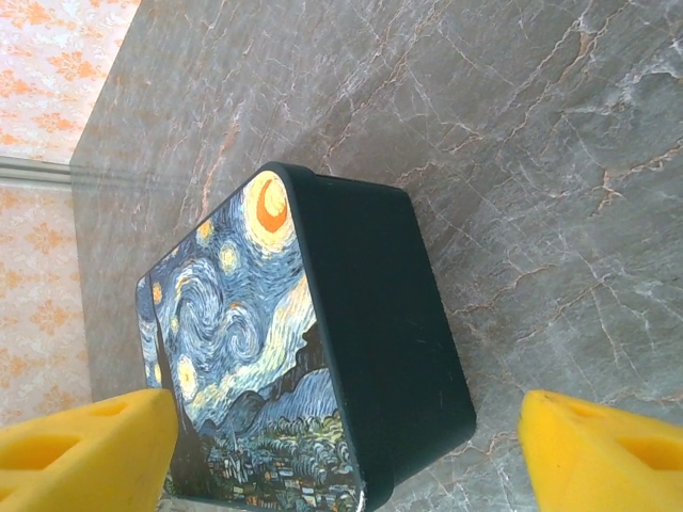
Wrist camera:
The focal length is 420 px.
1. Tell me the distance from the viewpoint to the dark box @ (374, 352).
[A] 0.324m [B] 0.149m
B
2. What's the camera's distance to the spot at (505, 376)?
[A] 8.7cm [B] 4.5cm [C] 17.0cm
C
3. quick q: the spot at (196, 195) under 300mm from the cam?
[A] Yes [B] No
B
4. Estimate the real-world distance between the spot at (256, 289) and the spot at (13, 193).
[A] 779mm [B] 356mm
A
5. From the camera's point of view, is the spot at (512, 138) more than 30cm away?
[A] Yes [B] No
B
